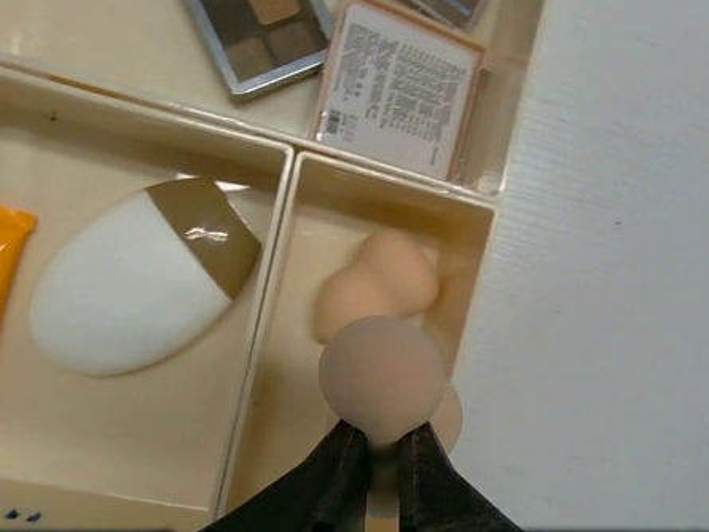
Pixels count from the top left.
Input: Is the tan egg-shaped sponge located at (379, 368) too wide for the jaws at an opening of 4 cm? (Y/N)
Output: N.
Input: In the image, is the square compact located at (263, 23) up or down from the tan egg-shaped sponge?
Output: up
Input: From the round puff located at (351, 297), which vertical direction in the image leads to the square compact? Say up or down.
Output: up
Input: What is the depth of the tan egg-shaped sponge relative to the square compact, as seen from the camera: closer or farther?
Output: closer
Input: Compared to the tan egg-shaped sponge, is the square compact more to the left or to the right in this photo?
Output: left
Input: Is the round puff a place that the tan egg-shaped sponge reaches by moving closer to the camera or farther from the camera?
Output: farther
